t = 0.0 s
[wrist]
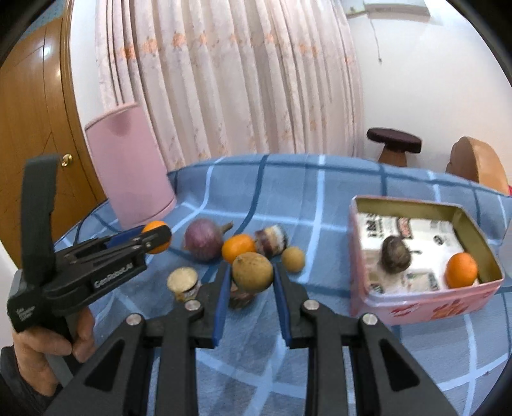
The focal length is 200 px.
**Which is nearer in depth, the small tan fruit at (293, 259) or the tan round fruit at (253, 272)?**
the tan round fruit

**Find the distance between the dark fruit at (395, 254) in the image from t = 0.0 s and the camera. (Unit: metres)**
0.160 meters

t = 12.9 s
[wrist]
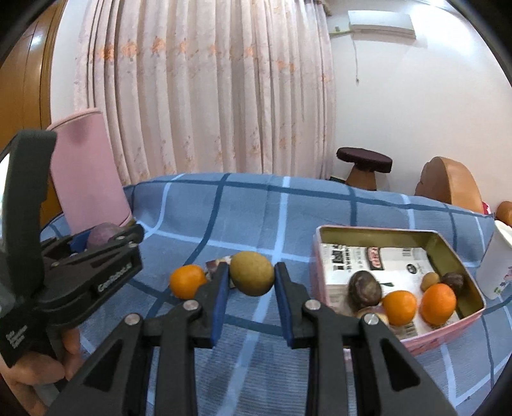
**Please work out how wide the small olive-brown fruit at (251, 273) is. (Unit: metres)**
0.026 meters

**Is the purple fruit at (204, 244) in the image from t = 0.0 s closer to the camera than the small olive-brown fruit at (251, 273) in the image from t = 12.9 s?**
no

